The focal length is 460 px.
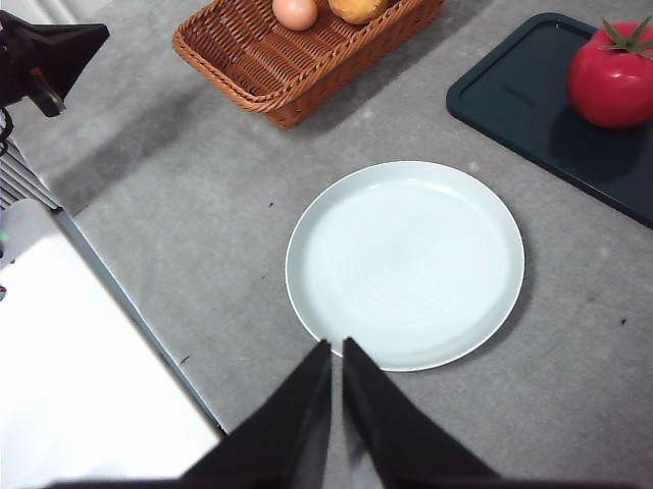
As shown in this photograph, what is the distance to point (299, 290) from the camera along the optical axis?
1.221 ft

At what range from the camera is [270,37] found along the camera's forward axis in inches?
21.55

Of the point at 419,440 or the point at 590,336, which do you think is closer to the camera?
the point at 419,440

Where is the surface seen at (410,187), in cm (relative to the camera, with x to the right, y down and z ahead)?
(6.7, -4.9, 40.6)

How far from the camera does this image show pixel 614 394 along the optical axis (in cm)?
30.0

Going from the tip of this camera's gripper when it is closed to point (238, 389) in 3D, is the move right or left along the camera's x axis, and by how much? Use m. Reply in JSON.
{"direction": "left", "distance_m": 0.075}

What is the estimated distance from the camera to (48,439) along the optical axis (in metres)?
0.368

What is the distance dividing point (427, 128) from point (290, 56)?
191 millimetres

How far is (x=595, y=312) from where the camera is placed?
32.9 centimetres

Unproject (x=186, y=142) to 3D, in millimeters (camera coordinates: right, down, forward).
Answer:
(-162, -111, 504)

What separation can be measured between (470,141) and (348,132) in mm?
119

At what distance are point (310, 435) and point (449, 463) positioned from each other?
26mm

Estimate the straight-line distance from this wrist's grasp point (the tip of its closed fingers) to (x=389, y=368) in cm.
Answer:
21.5

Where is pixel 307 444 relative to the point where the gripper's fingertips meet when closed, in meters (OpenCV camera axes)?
(-0.006, 0.006, -0.041)

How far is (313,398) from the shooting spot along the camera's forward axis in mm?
89

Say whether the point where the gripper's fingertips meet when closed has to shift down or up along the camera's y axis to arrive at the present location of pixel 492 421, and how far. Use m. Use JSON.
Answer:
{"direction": "down", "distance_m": 0.089}

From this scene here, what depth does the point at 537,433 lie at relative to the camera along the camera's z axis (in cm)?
29.9

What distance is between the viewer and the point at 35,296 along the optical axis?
17.35 inches

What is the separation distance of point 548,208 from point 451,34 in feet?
0.783

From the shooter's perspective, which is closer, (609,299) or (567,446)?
(567,446)

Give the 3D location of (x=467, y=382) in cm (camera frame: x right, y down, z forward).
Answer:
(9.3, 9.8, 32.3)

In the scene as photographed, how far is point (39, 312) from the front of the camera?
431 mm

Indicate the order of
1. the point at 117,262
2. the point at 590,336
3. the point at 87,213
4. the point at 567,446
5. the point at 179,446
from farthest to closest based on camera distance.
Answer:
the point at 87,213 > the point at 117,262 > the point at 179,446 > the point at 590,336 > the point at 567,446

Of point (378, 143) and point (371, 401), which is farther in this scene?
point (378, 143)

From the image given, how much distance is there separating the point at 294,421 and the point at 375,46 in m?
0.456

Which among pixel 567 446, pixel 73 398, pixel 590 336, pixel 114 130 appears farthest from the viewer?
pixel 114 130

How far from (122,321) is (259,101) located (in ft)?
0.760
